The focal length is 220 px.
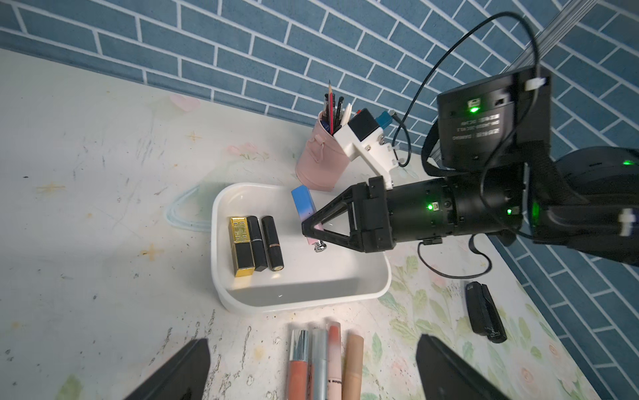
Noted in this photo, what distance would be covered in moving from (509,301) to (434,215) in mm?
535

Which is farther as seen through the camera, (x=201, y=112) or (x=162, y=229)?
(x=201, y=112)

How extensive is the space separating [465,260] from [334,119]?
45.0 cm

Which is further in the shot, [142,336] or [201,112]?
[201,112]

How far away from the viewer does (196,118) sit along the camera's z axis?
427 millimetres

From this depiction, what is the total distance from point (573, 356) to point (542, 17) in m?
0.753

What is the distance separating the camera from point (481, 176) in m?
0.163

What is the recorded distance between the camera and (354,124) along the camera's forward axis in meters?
0.238

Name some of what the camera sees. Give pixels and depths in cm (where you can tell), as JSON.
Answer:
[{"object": "blue-and-pink lipstick", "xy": [304, 204], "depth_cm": 25.3}, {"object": "storage box", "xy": [300, 304]}]

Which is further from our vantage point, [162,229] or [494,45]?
[494,45]

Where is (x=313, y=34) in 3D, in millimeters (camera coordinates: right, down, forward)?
(2, -340, 454)

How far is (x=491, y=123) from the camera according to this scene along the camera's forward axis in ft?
0.489

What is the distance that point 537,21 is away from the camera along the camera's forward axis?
0.543 m

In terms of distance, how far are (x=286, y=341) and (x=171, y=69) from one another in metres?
0.511

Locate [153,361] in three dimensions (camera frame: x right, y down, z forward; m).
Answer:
(-0.157, 0.136, 0.221)

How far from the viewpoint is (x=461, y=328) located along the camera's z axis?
41.5 cm

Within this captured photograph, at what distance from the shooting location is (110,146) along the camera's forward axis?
1.073 feet

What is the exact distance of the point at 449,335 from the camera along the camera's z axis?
39.4 cm
